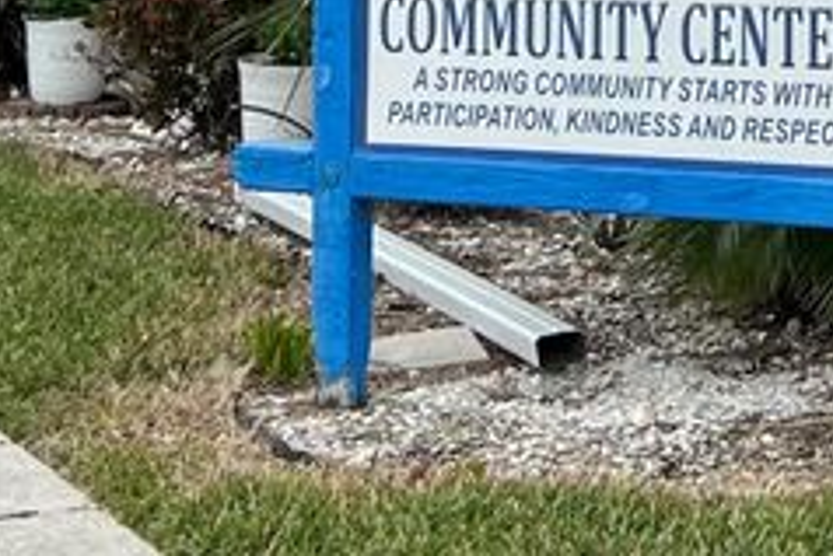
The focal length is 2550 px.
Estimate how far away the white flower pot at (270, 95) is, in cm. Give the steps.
Endpoints: (262, 58), (262, 143)
True size ≈ 30.4 cm
Size in pixels = 143 - 58 = 85 px
Distance from the camera = focal length * true size / size in pixels = 2550 * 30.4 / 85 = 912.0 cm
